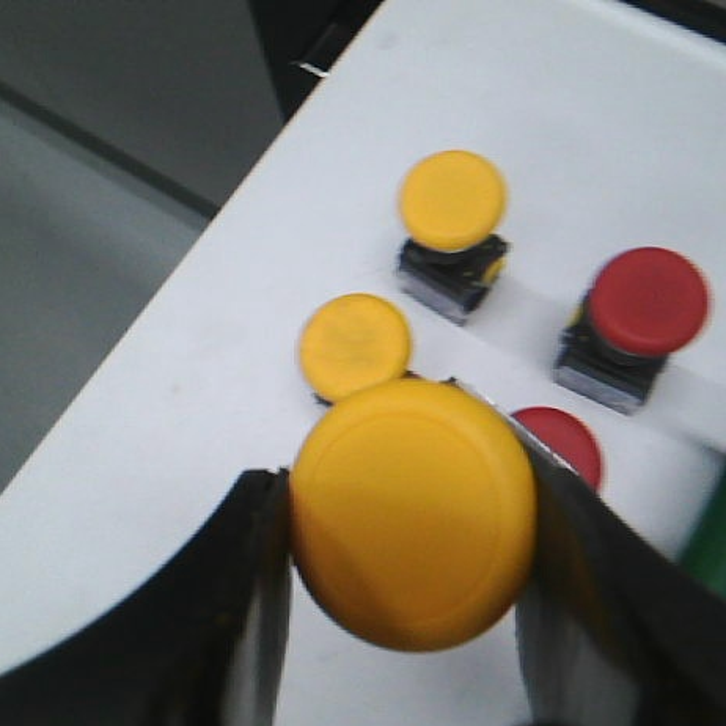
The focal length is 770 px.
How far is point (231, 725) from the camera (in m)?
0.080
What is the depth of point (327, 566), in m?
0.111
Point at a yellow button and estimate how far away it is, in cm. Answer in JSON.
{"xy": [414, 513], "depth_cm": 11.0}
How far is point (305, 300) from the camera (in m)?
0.340
